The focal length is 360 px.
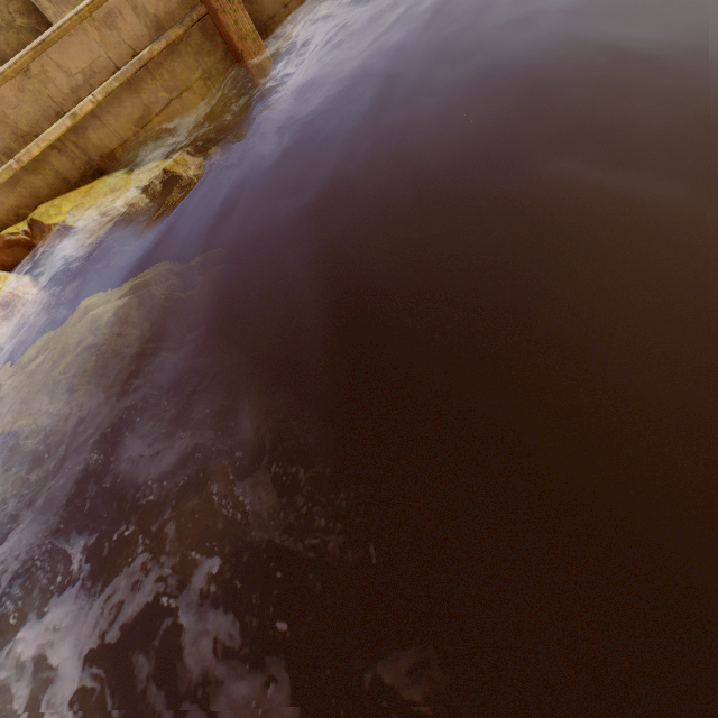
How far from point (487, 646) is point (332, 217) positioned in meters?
3.81

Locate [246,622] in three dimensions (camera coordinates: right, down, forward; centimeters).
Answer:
(-58, 135, 184)

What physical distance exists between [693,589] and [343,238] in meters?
3.43

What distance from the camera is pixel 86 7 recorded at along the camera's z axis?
4648 mm

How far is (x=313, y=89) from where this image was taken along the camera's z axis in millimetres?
6594

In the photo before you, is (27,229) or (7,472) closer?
(7,472)

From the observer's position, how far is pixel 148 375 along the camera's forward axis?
126 inches

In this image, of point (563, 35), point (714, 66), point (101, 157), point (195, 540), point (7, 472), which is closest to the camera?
point (195, 540)

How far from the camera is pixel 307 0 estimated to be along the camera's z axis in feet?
19.3

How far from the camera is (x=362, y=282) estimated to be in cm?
317

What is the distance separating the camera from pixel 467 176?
10.9ft

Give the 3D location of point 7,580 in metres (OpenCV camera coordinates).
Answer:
(-2.72, 1.71, 2.77)

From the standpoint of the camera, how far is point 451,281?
2729 millimetres

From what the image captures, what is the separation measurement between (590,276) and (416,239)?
1.41 m

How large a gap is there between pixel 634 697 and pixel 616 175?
117 inches

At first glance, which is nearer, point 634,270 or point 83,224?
point 634,270

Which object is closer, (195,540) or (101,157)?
(195,540)

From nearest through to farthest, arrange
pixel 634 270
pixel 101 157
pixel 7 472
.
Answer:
pixel 634 270 < pixel 7 472 < pixel 101 157

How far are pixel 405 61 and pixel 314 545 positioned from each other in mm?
6651

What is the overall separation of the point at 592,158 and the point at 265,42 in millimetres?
5817

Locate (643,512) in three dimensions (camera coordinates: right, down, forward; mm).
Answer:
(1230, 662, 1553)

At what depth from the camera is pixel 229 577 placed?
1.86 metres

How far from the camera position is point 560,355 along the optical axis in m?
2.07
